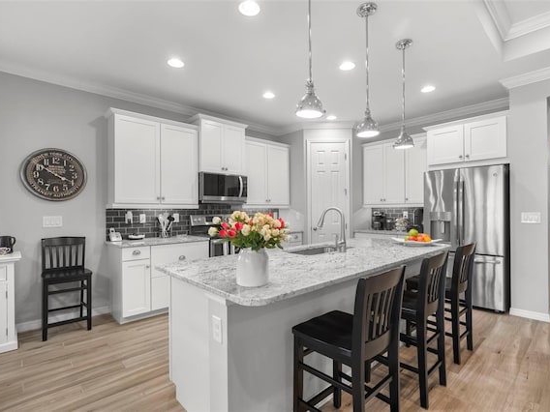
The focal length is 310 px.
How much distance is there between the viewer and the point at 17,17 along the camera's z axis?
2558 mm

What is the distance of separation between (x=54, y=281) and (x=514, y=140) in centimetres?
529

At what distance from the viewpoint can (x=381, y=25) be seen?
2603 mm

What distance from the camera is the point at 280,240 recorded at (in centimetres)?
164

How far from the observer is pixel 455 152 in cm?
421

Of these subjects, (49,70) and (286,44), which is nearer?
(286,44)

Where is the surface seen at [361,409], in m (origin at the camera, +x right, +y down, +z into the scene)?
(0.42, 0.99, 1.51)

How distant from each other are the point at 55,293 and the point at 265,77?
10.6ft

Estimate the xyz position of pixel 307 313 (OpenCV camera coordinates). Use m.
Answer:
(0.21, 0.71, 2.04)

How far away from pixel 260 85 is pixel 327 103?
3.74 feet

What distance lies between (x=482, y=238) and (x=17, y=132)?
17.9ft

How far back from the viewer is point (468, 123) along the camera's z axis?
410cm

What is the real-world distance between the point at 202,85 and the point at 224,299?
3067 mm

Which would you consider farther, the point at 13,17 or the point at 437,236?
the point at 437,236

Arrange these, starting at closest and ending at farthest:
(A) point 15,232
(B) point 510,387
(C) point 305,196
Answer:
(B) point 510,387 → (A) point 15,232 → (C) point 305,196

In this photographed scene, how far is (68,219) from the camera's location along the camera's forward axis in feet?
12.0

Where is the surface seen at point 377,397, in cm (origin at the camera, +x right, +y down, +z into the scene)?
(64, 120, 194)

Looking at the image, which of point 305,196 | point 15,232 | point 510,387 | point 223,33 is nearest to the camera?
point 510,387

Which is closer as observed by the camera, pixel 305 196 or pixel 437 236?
pixel 437 236

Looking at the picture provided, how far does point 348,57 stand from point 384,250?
6.41 ft

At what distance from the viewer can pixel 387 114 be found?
5.07 m

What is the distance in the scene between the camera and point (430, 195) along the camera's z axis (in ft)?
14.1

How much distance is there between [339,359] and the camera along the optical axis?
5.22 ft
